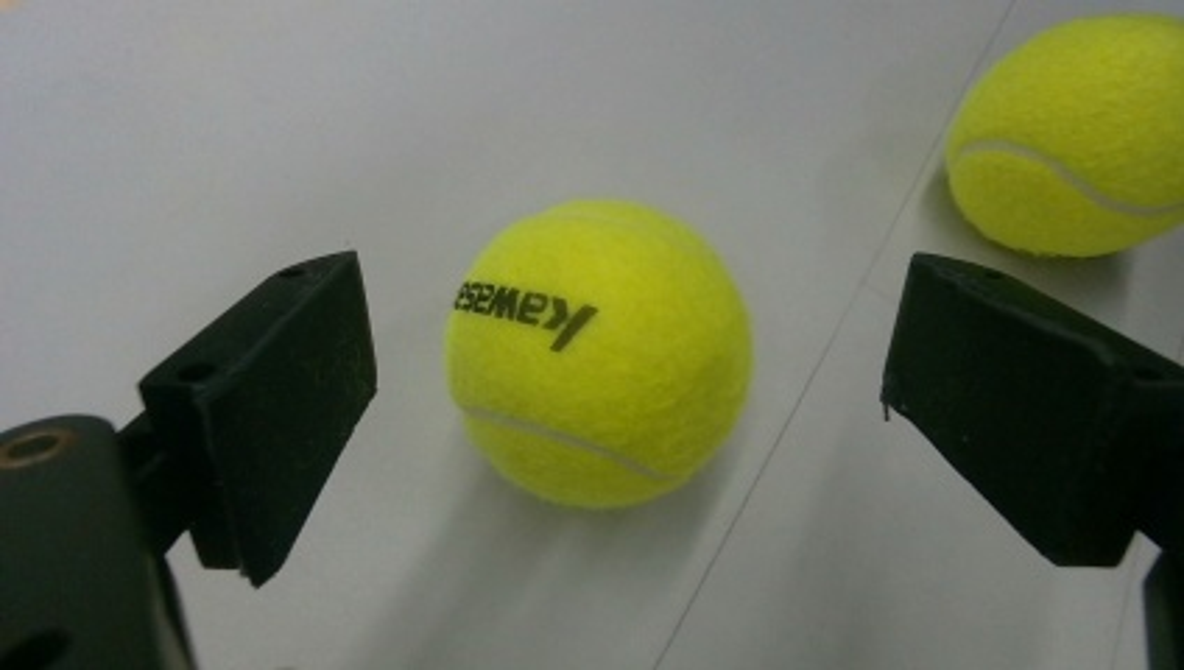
width across the tennis ball at (598, 347) ... 5.9 cm
the tennis ball at (598, 347) observed depth ... 10.4 cm
